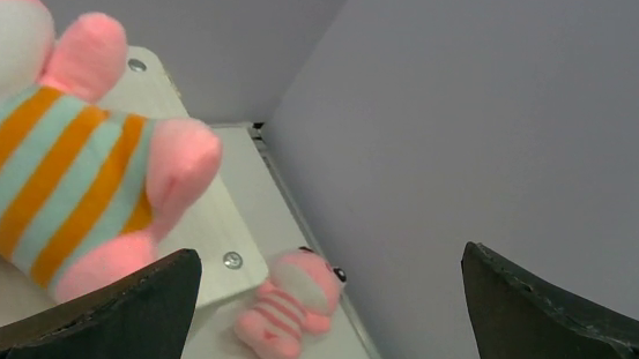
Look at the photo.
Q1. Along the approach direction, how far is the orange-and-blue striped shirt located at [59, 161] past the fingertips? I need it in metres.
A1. ~0.042 m.

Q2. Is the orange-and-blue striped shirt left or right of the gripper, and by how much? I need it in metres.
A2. 0.105 m left.

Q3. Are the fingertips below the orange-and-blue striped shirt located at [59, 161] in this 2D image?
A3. Yes.

